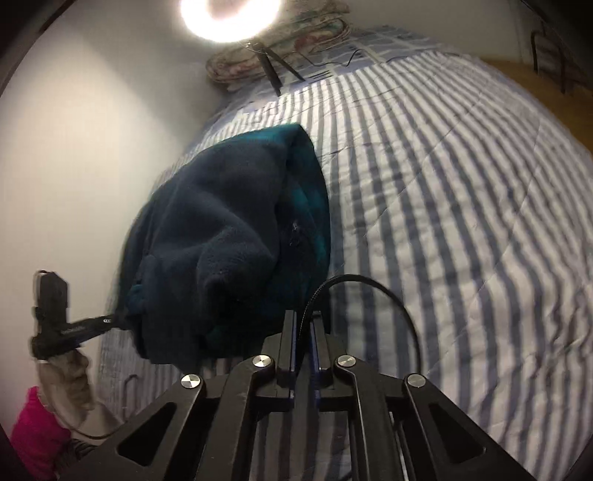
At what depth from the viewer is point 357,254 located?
0.606 ft

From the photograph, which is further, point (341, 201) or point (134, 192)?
point (134, 192)

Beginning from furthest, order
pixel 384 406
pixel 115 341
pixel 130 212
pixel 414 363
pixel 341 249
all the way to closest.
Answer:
pixel 130 212
pixel 115 341
pixel 341 249
pixel 414 363
pixel 384 406

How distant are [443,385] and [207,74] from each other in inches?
50.54

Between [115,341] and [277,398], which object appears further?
[115,341]

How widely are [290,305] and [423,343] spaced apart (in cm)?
9.6

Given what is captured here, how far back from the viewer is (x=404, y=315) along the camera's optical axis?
142 mm

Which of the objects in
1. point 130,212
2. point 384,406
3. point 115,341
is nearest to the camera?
point 384,406

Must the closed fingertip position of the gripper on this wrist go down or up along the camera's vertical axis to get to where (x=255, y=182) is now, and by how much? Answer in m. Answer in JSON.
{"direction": "up", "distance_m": 0.089}

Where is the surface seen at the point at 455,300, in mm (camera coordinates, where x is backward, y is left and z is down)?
(-127, -109, 32)

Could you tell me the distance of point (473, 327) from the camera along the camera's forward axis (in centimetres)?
11.2

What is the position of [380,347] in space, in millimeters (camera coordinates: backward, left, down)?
(-141, -57, 65)

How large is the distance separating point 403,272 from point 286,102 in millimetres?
470

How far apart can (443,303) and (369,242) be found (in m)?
0.081

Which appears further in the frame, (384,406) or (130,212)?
(130,212)

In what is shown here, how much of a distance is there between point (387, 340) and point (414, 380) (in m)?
0.082

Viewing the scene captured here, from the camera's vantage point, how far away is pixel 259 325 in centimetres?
15.3

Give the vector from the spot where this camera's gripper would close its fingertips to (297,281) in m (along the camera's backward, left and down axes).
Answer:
(-0.026, 0.001, -0.018)

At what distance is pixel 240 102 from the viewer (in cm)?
66.2

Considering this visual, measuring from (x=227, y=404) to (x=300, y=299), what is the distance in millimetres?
103

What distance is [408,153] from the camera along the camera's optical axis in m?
0.204

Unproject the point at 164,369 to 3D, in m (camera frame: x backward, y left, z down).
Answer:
(-0.245, 0.186, 0.161)

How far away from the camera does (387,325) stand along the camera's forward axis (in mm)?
146

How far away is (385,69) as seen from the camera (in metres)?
0.322

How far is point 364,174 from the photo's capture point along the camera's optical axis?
0.726ft

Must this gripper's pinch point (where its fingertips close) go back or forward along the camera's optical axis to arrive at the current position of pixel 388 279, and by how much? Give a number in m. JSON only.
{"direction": "forward", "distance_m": 0.032}

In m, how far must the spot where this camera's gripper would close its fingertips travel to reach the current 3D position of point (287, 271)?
0.037
